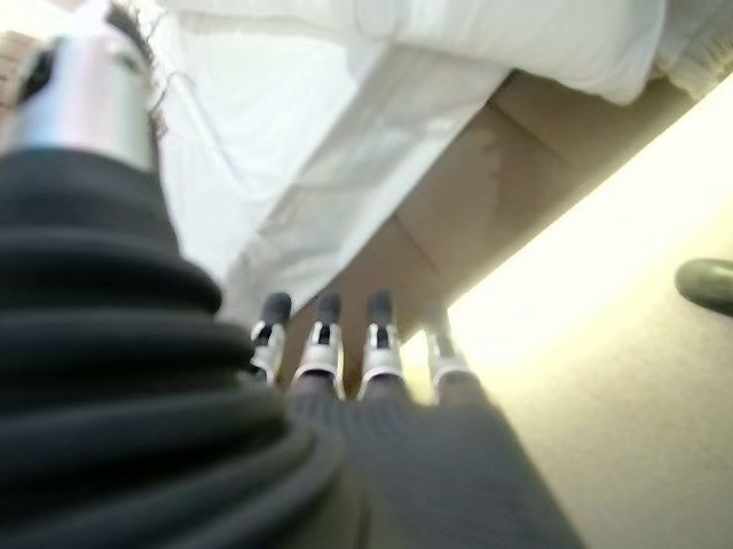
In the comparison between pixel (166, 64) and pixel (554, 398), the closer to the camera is pixel (554, 398).
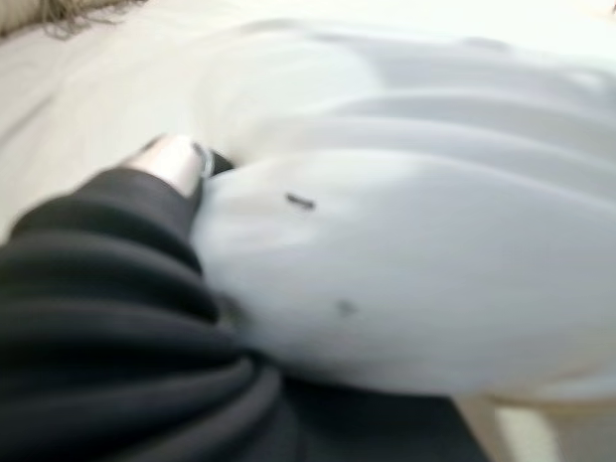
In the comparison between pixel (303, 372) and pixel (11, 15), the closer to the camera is pixel (303, 372).
